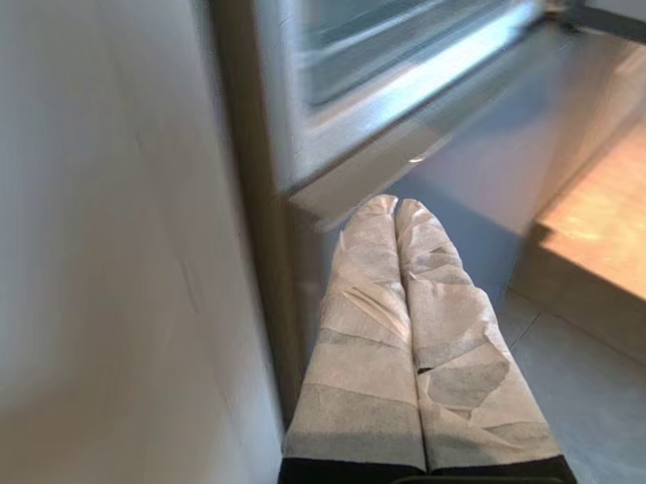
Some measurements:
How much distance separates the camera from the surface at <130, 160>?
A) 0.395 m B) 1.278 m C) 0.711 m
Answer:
A
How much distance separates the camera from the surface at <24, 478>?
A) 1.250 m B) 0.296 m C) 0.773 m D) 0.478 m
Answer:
D
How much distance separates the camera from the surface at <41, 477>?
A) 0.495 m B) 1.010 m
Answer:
A
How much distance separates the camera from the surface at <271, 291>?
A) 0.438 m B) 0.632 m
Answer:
B
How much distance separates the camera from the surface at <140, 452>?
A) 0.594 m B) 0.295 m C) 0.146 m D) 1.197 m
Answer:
A
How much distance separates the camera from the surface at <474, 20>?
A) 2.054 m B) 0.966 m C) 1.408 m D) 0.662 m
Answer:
D
